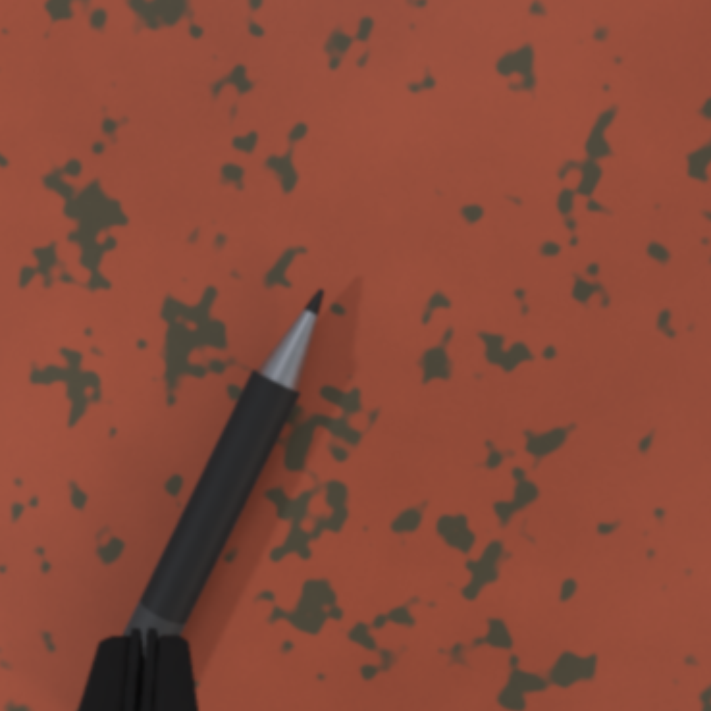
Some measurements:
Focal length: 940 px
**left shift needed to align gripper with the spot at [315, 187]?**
no

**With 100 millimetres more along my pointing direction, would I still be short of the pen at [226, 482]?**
no

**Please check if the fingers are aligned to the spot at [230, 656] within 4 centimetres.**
no

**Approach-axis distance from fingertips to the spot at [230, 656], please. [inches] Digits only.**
2.2

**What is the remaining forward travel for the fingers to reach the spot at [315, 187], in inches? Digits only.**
4.4

